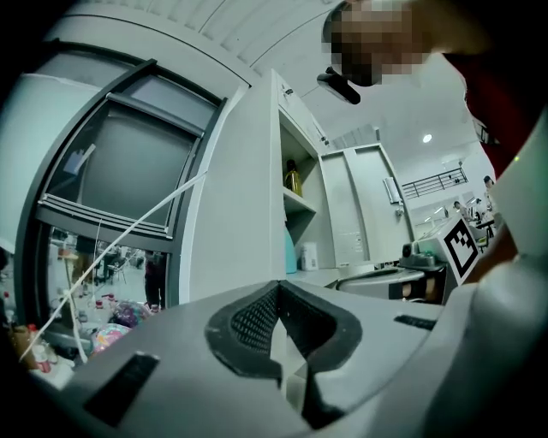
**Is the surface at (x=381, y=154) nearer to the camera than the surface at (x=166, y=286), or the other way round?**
the surface at (x=381, y=154)

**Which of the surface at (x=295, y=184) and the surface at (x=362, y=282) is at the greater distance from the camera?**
the surface at (x=295, y=184)

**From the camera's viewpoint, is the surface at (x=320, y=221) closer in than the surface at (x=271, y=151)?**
no

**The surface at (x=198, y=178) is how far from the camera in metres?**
0.513m

